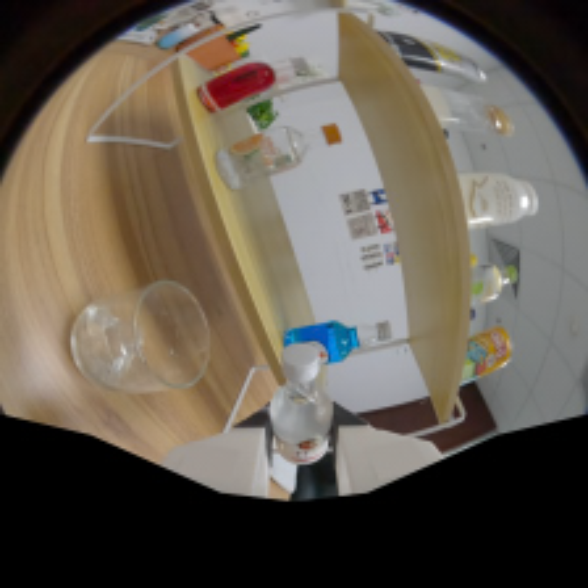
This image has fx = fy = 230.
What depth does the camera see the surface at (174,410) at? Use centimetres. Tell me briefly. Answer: The camera is separated from the surface at (174,410) by 23.1 cm.
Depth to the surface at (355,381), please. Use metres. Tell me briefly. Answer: The depth of the surface at (355,381) is 2.515 m.
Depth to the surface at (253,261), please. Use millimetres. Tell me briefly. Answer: The distance between the lens and the surface at (253,261) is 185 mm.
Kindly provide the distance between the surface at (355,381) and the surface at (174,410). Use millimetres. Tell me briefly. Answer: From the surface at (355,381) to the surface at (174,410) it is 2599 mm.
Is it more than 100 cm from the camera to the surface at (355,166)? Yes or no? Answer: yes
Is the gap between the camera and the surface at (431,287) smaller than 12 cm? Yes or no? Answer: no
